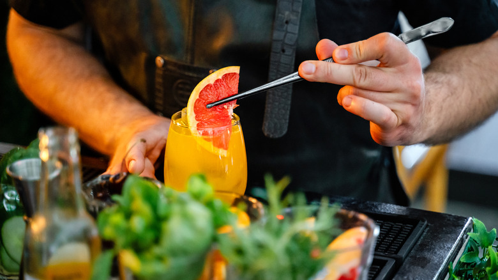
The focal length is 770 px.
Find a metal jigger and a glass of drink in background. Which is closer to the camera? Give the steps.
Metal jigger: at (29, 181), depth ≈ 59.2 cm
Glass of drink in background: at (205, 155), depth ≈ 78.1 cm
Comparison: 59.2 < 78.1
Closer to the camera: metal jigger
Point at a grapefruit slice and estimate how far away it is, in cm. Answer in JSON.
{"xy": [216, 114], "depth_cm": 80.5}
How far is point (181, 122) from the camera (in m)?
0.799
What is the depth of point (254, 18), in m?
0.993
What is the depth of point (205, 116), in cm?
79.9
